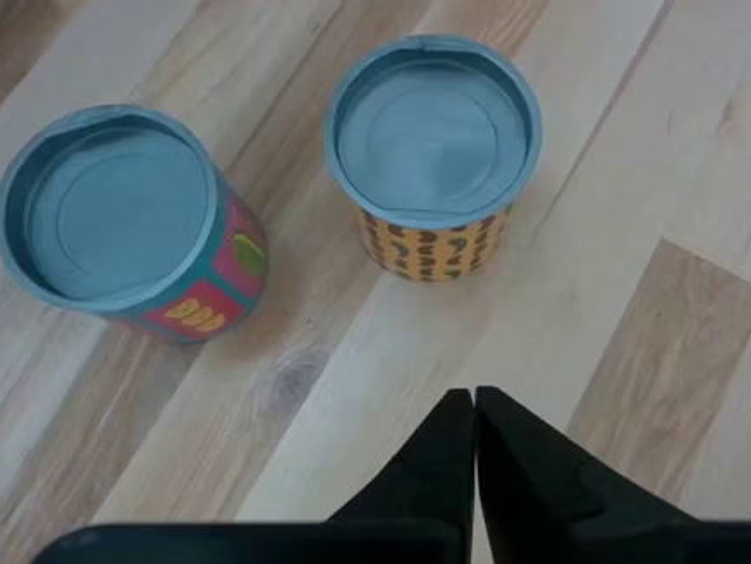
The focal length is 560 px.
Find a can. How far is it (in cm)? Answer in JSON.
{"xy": [131, 241], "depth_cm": 16.5}
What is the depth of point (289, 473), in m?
0.20
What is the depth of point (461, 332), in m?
0.21
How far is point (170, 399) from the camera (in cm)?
20.4
